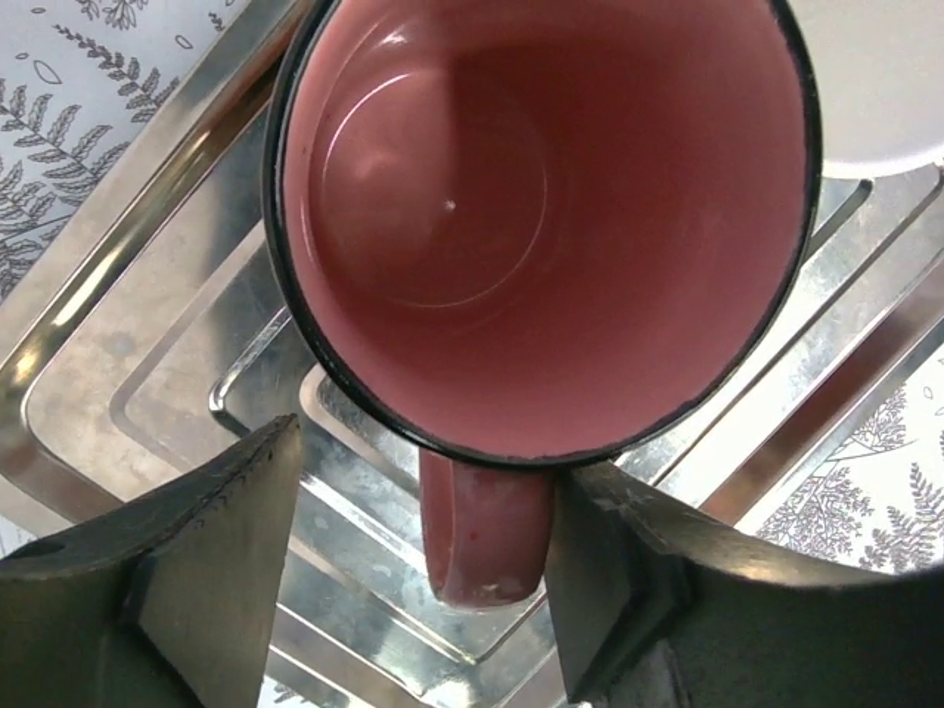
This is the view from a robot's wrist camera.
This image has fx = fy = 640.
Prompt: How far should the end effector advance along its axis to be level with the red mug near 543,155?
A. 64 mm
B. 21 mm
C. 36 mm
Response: A.

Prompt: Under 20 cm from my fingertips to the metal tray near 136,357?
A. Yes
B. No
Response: A.

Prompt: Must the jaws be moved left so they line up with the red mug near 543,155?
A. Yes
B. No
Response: B.

